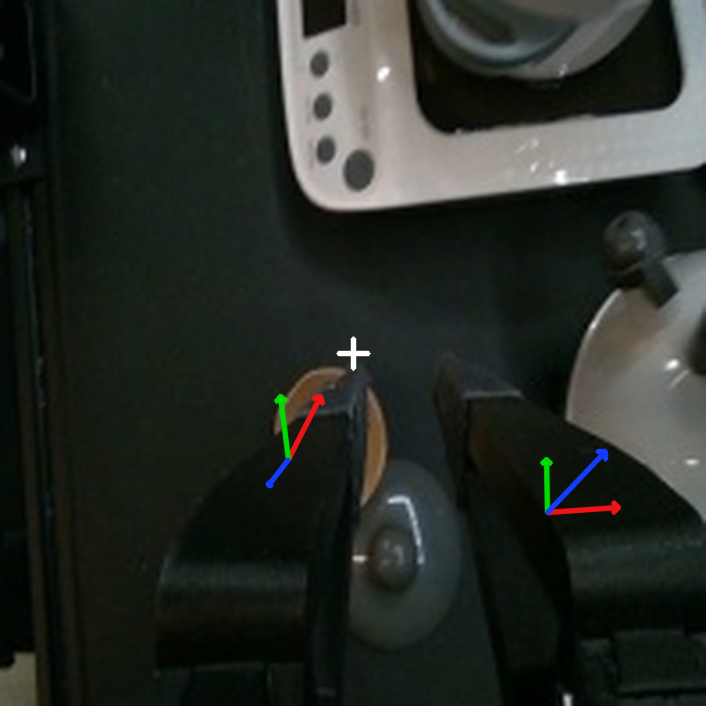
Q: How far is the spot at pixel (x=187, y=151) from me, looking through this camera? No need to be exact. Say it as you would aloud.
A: Twenty-five centimetres.
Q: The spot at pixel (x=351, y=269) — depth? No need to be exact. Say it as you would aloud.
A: Twenty-four centimetres.
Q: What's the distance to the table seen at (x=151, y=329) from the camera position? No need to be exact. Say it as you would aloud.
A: Twenty-four centimetres.
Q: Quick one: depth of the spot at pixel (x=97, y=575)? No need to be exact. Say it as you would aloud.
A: Twenty-three centimetres.
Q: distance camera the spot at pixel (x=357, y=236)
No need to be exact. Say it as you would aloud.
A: Twenty-four centimetres.
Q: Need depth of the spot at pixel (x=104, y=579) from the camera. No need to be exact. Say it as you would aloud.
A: Twenty-three centimetres.
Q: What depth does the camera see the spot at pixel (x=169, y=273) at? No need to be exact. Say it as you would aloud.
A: Twenty-four centimetres.
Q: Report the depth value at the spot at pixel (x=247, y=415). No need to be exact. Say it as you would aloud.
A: Twenty-three centimetres.
